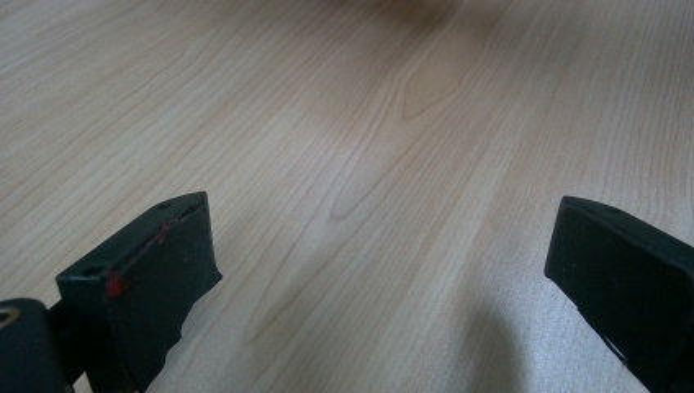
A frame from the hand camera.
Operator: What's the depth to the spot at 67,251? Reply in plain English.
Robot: The spot at 67,251 is at a depth of 0.130 m.
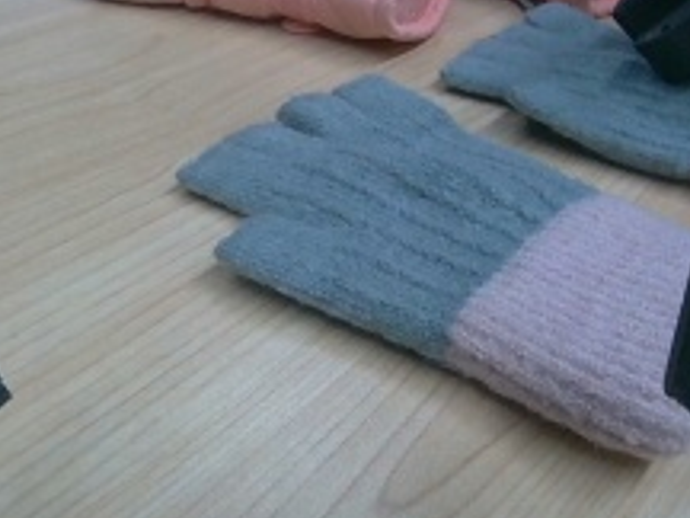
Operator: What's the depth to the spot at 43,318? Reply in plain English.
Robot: The spot at 43,318 is at a depth of 0.173 m.
